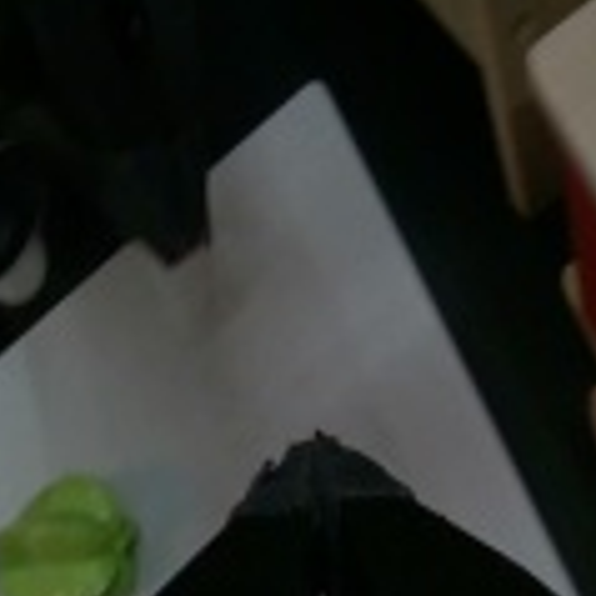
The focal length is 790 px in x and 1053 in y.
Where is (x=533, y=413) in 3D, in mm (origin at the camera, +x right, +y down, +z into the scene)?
(93, 35, 313)

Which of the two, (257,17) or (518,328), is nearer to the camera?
(518,328)

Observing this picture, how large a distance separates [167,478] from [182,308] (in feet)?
0.225

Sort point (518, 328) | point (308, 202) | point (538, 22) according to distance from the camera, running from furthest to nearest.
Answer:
point (308, 202), point (518, 328), point (538, 22)

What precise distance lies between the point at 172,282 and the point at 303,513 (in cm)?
30.6

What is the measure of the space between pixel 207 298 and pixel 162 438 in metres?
0.058

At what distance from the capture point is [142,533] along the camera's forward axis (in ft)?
1.178

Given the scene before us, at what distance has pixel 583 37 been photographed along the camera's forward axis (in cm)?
23.8

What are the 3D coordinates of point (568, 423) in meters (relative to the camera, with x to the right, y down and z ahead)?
(0.105, 0.037, 0.306)

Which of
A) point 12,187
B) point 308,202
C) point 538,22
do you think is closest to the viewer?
point 538,22

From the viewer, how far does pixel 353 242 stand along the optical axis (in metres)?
0.374

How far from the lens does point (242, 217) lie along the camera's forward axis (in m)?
0.406

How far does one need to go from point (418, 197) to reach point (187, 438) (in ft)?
0.449

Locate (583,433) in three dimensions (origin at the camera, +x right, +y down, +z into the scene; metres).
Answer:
(0.110, 0.039, 0.303)

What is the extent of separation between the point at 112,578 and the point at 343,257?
0.495 ft

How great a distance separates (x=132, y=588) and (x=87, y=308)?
0.423 feet

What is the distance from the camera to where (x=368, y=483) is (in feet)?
0.394

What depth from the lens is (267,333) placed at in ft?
1.225

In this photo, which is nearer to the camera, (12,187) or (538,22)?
(538,22)

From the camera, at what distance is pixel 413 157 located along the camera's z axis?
38.2 centimetres

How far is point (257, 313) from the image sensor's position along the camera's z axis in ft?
1.247

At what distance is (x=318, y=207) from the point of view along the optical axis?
0.390 m

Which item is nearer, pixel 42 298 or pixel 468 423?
pixel 468 423
